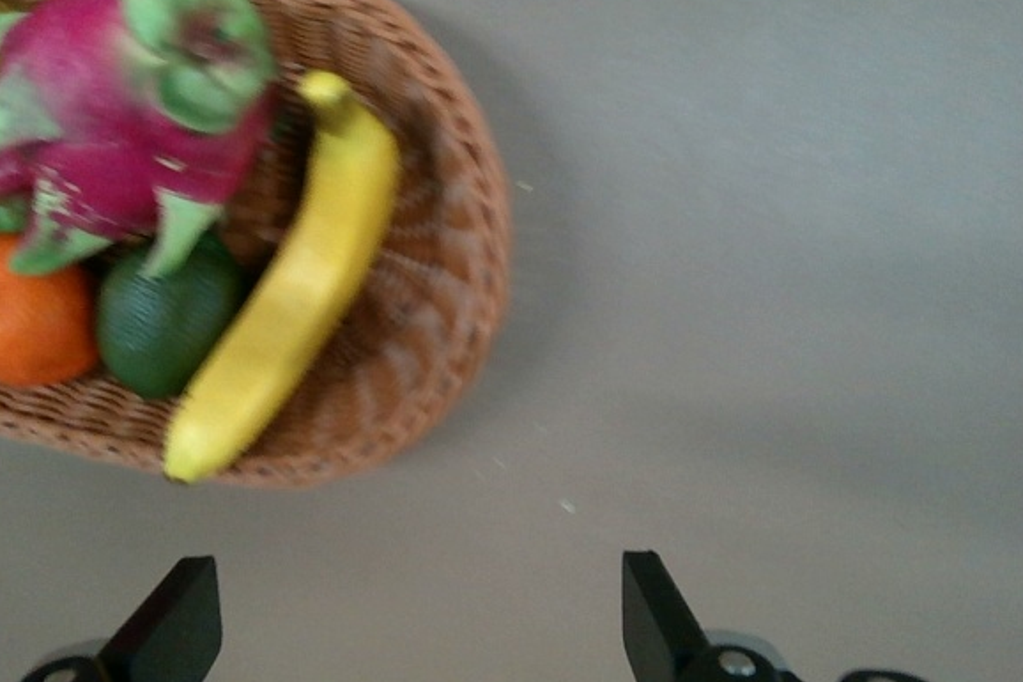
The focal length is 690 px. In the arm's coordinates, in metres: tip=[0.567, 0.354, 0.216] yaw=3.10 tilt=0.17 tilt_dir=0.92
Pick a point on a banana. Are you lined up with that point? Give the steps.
Banana: at (275, 339)
Going straight down, the gripper lands at: (471, 365)
Error right in the picture ~ -0.088 m
Error up in the picture ~ 0.012 m
Picture right, in the arm's axes = (cos(yaw), sin(yaw)) = (cos(3.10), sin(3.10)) = (-0.999, 0.042)
Picture up, in the arm's axes = (-sin(yaw), cos(yaw)) = (-0.042, -0.999)
Move = error right * picture right + error up * picture up = -0.088 * (-0.999, 0.042) + 0.012 * (-0.042, -0.999) = (0.087, -0.016) m
Target = tip + move = (0.567, 0.354) + (0.087, -0.016) = (0.654, 0.338) m
Distance to move = sqrt(0.087**2 + (-0.016)**2) = 0.088 m
Lined up (within 0.02 m)? 0.088 >= 0.02, so no
